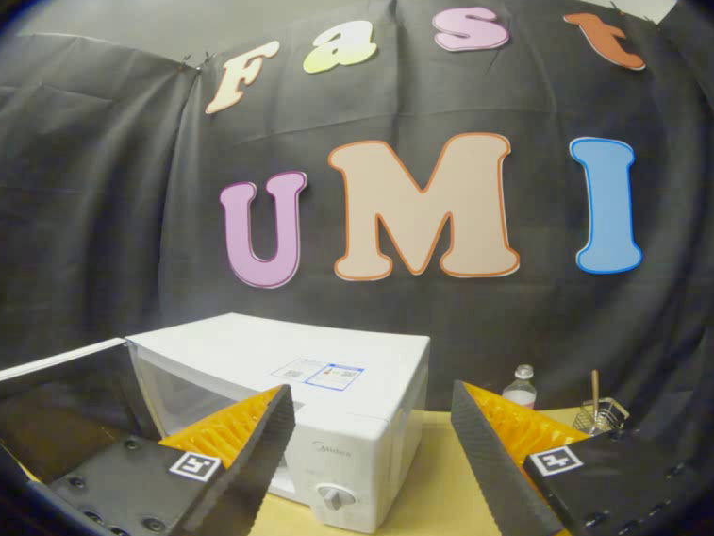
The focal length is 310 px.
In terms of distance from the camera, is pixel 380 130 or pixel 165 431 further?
pixel 380 130

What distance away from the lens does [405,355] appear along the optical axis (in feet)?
1.24

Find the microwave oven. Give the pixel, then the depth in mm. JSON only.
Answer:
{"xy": [331, 416], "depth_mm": 227}

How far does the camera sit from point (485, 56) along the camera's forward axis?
47.1 cm

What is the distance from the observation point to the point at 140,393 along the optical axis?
0.34m

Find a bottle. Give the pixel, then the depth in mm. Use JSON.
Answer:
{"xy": [520, 385], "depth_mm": 395}

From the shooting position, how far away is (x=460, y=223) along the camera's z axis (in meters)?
0.52

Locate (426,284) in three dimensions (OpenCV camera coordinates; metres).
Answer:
(0.131, 0.036, 0.557)

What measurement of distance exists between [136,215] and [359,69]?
0.87 meters

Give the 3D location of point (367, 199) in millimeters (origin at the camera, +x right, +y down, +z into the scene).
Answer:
(20, -156, 592)

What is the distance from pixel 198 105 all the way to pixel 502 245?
1.14 metres

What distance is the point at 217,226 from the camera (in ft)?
2.56

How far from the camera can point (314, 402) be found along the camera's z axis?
0.25 meters

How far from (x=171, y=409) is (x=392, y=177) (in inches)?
25.20

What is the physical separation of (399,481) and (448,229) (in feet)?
1.56

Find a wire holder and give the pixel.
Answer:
(593, 421)

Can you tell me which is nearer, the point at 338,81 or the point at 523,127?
the point at 523,127

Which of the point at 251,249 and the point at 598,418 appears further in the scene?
the point at 251,249

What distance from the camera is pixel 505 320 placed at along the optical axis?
0.50 m

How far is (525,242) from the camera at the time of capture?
1.569ft
